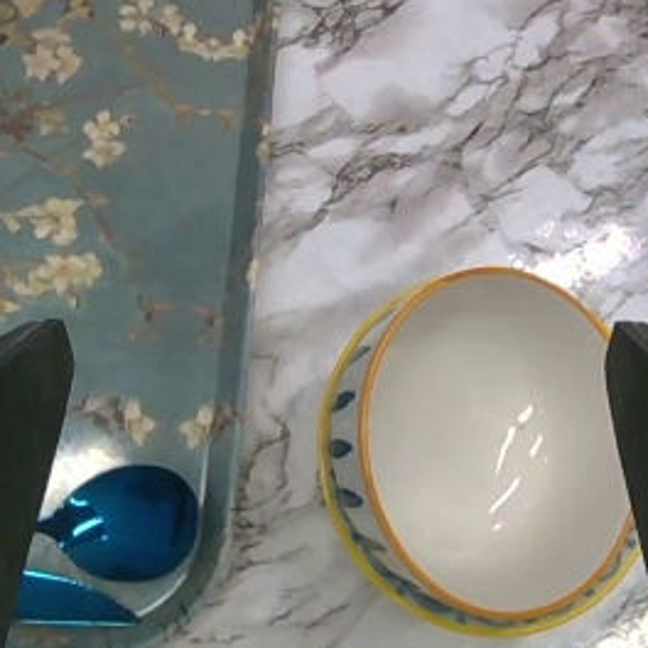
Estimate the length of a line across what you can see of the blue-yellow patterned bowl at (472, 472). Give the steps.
True size ≈ 11.7 cm
Edges: (446, 278), (496, 633)
Size in the image = √((496 - 446)² + (633 - 278)²) = 359 px
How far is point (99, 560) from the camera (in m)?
0.327
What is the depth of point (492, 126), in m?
0.433
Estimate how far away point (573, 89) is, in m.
0.447
